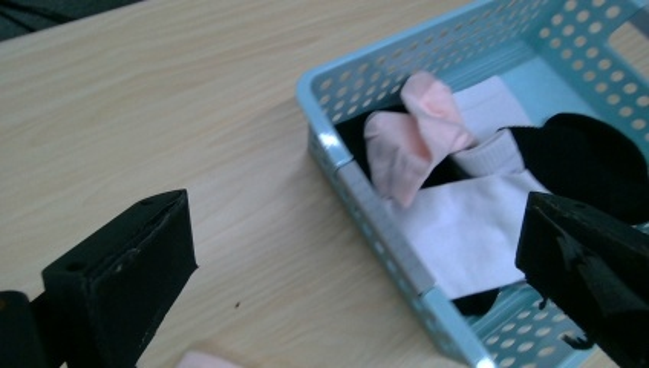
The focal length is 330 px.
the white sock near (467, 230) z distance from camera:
25 centimeters
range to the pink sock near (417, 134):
24 centimeters
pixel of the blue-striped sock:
can't see any blue-striped sock
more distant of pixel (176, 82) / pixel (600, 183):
pixel (176, 82)
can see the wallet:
nope
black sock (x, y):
(590, 161)
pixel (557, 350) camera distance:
17 centimeters
